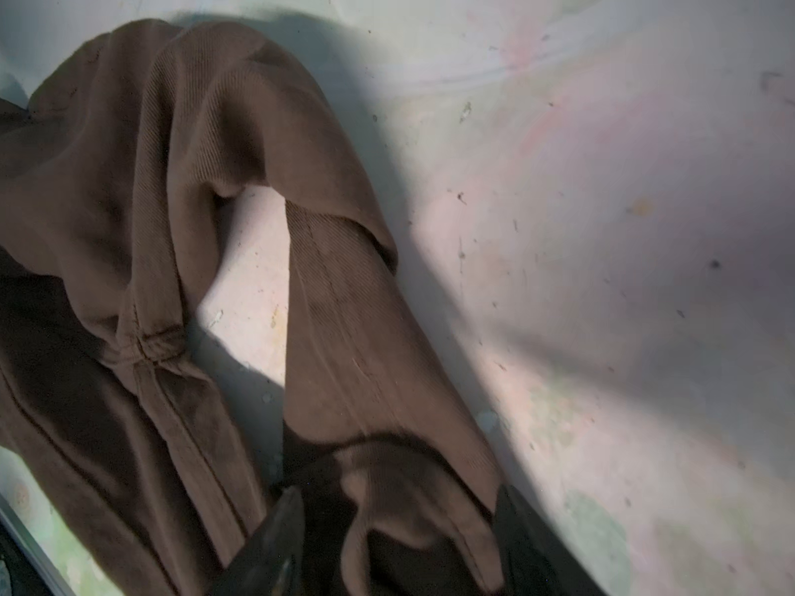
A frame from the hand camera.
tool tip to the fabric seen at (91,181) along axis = 14.8 centimeters
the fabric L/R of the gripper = left
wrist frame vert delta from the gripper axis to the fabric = up by 6.0 centimeters
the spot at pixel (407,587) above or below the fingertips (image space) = below
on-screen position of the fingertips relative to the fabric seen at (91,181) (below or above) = below
